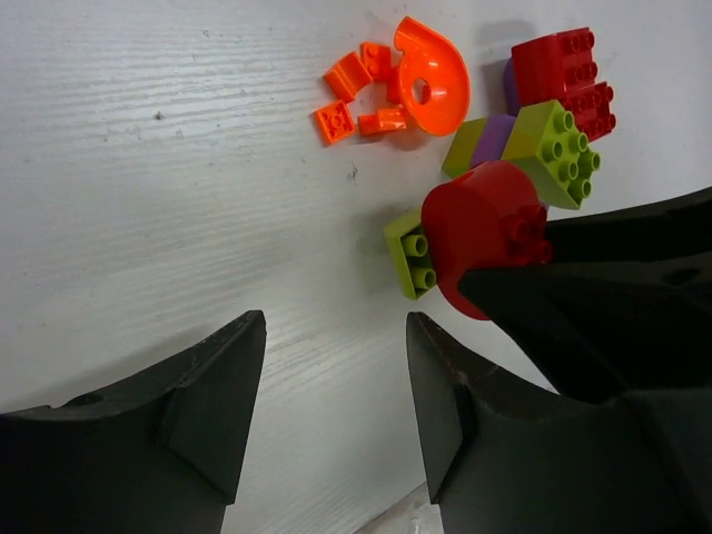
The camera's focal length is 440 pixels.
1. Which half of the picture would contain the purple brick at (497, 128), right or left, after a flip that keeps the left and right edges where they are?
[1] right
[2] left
1
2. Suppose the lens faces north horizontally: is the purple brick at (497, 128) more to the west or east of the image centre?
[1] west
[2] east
2
